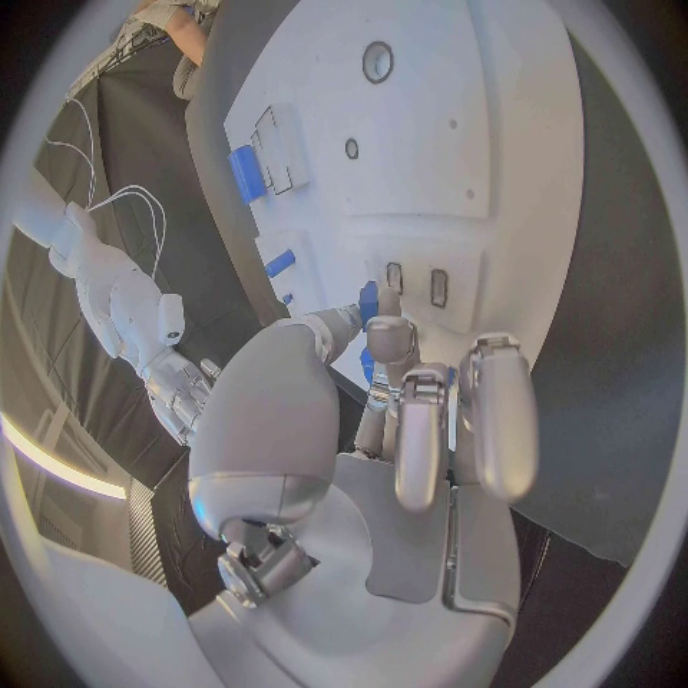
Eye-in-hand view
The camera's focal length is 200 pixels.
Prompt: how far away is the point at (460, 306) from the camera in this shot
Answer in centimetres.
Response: About 11.7 centimetres

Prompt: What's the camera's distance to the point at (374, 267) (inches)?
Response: About 6.2 inches

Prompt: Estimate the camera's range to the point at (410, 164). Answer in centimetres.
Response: About 9.1 centimetres

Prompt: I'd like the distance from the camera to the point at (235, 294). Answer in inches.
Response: About 41.7 inches

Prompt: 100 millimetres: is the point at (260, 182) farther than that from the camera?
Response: Yes

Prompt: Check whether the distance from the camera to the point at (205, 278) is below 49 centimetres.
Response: No

